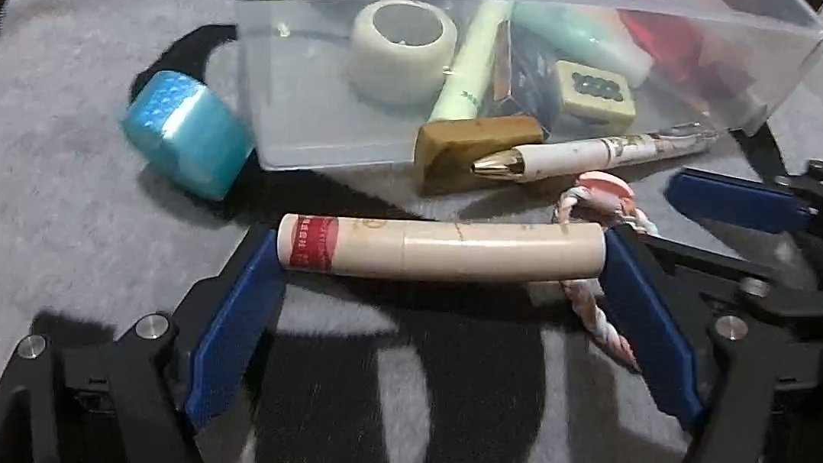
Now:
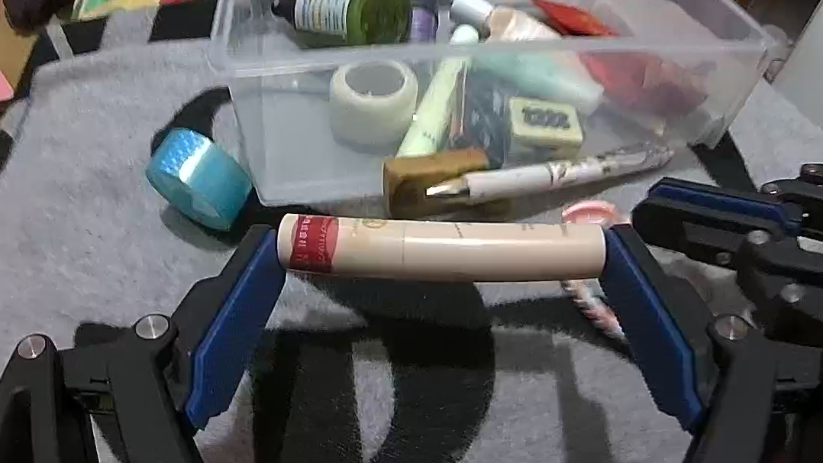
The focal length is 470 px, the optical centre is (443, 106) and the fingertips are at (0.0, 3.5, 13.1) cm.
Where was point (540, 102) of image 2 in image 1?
[589, 68]
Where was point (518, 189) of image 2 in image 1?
[576, 165]
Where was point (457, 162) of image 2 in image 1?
[508, 130]
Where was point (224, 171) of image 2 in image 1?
[219, 128]
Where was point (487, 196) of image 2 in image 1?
[543, 173]
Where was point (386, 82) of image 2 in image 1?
[421, 28]
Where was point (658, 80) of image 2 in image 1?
[711, 57]
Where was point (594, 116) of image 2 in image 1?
[639, 90]
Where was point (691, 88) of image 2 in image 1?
[741, 69]
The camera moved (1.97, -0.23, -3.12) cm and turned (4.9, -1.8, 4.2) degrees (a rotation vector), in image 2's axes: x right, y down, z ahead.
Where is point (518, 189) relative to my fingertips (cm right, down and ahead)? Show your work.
In image 1: (576, 165)
Lens distortion: small
Corrected for the turn = (576, 165) rotated by (-4.9, 1.8, -4.2) degrees = (600, 196)
Shift in x = 600 - 518 = 82 px
Pixels from centre = 600 - 443 = 157 px
Depth = (focal length · move right - pixels from centre · move ahead) / shift = (470 · 1.97 - 157 · (-3.12)) / 82 = (925.9 - (-489.84)) / 82 = 1415.74 / 82 = 17.3 cm
Right of the camera = (x - centre x) · depth / focal length = (518 - 443) · 17.3 / 470 = 2.8 cm
Down from the camera = (y - centre y) · depth / focal length = (189 - 106) · 17.3 / 470 = 3.1 cm
From the fingertips = (right, down, depth) - fingertips = (2.8, 3.1, 17.3) - (0.0, 3.5, 13.1) = (2.8, -0.4, 4.2) cm
Between the fingers? no
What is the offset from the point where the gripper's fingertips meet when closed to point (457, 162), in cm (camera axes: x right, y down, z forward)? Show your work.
In image 1: (508, 130)
Lens distortion: small
Corrected for the turn = (508, 130) rotated by (-4.9, 1.8, -4.2) degrees = (527, 165)
Shift in x = 527 - 457 = 70 px
Pixels from centre = 527 - 443 = 84 px
Depth = (focal length · move right - pixels from centre · move ahead) / shift = (470 · 1.97 - 84 · (-3.12)) / 70 = (925.9 - (-262.08)) / 70 = 1187.98 / 70 = 17.0 cm
Right of the camera = (x - centre x) · depth / focal length = (457 - 443) · 17.0 / 470 = 0.5 cm
Down from the camera = (y - centre y) · depth / focal length = (162 - 106) · 17.0 / 470 = 2.0 cm
From the fingertips = (right, down, depth) - fingertips = (0.5, 2.0, 17.0) - (0.0, 3.5, 13.1) = (0.5, -1.5, 3.9) cm
Between the fingers? no
